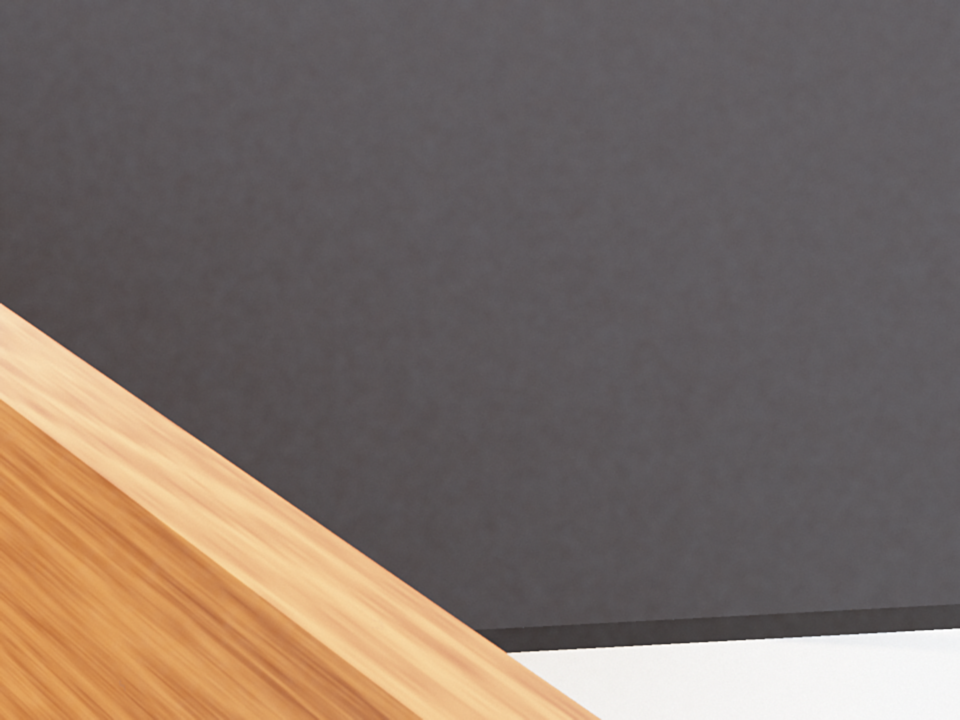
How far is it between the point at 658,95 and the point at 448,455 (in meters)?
0.155

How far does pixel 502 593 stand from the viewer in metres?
0.922

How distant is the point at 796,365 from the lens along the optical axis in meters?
0.885

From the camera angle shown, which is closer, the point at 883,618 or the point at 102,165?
the point at 102,165

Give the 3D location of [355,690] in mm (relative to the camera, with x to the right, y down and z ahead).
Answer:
(-19, 50, 376)

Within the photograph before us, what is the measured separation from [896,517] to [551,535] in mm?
127

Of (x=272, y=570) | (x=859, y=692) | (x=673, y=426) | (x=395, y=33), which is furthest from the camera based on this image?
(x=859, y=692)

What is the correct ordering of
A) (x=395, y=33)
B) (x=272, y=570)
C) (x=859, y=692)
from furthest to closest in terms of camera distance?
1. (x=859, y=692)
2. (x=395, y=33)
3. (x=272, y=570)

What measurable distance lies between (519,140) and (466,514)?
0.147 metres

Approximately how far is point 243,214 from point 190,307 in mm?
40

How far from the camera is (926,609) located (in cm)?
92.8

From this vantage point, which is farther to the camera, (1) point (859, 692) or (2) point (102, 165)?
(1) point (859, 692)

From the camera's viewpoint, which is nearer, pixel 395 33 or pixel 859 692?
pixel 395 33

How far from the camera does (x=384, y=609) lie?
38.9 centimetres

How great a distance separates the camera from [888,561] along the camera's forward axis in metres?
0.919

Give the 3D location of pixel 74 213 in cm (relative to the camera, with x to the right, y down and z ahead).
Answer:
(-14.1, -5.1, 85.6)

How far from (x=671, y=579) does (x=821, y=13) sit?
0.729 ft

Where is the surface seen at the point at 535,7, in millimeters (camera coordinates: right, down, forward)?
(19, -118, 828)

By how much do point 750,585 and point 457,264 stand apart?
170 mm

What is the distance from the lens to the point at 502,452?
2.945 ft

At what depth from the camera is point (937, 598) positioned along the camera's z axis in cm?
92.6

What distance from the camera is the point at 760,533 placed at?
913mm

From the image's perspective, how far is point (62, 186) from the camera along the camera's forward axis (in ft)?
2.796
